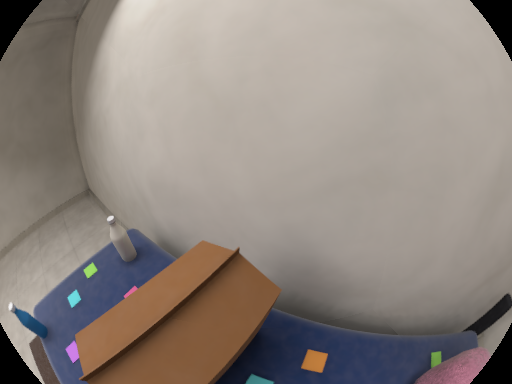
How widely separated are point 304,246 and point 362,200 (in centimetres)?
21.3

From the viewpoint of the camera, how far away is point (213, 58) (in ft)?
1.102

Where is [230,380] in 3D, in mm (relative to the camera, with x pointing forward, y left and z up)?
(269, 71, -522)

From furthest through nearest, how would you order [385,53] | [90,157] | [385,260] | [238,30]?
[90,157]
[385,260]
[238,30]
[385,53]

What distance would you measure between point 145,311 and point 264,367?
1.349 ft

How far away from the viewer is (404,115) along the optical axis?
225mm

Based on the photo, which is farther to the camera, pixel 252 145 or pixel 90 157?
pixel 90 157

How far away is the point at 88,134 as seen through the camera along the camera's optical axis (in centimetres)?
99.3

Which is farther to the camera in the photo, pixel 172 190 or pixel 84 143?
pixel 84 143

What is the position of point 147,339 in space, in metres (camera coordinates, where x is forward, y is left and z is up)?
(0.123, 0.129, -0.175)

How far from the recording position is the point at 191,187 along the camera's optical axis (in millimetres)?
568

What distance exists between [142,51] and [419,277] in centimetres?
125.6

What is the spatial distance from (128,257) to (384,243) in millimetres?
925

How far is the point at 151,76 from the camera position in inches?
17.18

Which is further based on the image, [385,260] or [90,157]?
[90,157]

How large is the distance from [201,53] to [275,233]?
0.549 meters

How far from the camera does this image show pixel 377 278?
401 millimetres

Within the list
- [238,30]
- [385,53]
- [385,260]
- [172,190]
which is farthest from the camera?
[172,190]

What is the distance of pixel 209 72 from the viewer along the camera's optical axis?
35.8 cm

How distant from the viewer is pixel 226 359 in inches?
5.66

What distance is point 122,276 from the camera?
20.01 inches

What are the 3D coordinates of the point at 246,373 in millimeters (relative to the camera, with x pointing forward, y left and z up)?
(294, 27, -511)

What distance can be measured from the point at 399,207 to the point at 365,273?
24.1cm
